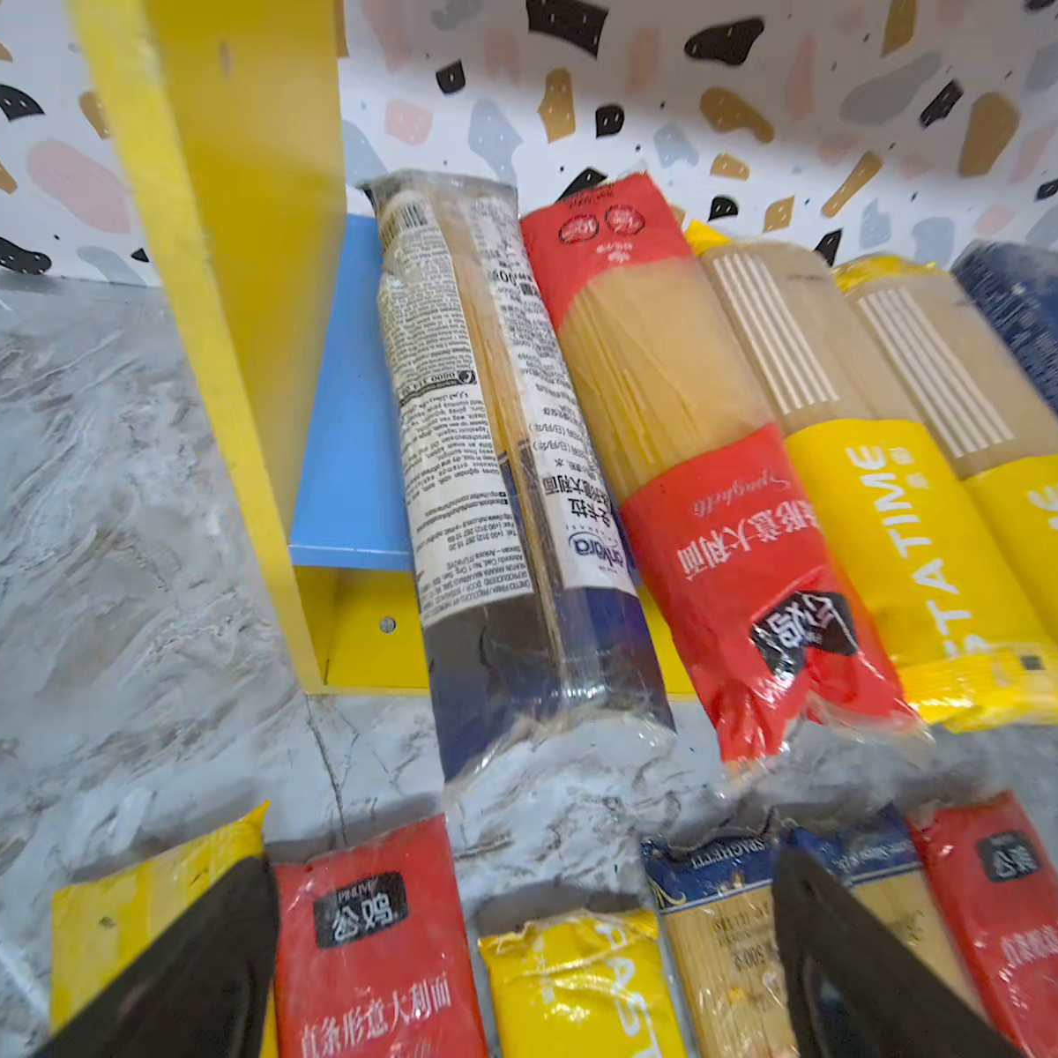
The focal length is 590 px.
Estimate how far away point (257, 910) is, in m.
0.086
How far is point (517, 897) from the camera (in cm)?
30.2
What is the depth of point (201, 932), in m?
0.076
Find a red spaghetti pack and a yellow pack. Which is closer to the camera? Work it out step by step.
Red spaghetti pack: pixel (1048, 989), depth ≈ 30.5 cm
Yellow pack: pixel (578, 982), depth ≈ 26.5 cm
Depths: 26.5 < 30.5
Closer to the camera: yellow pack
